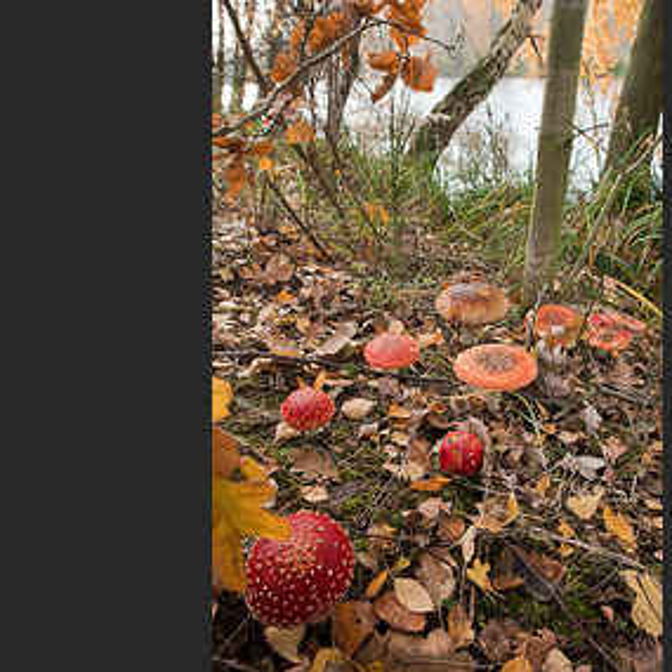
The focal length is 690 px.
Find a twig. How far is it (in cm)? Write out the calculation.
Pixel: (328, 364)
Opposite edges: (213, 352), (456, 383)
Apparent span = sqrt((456 - 213)^2 + (383 - 352)^2) = 245 px
True span: about 38.1 cm
Depth = focal length * true span / apparent span = 690 * 38.1 / 245 = 107.3 cm
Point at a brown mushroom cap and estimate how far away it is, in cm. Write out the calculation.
Pixel: (496, 366)
Opposite edges: (453, 366), (536, 369)
Apparent span = sqrt((536 - 453)^2 + (369 - 366)^2) = 83 px
True span: about 12.6 cm
Depth = focal length * true span / apparent span = 690 * 12.6 / 83 = 104.7 cm
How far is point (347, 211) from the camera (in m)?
1.19
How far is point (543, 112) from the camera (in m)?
1.07
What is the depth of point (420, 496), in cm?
98.5
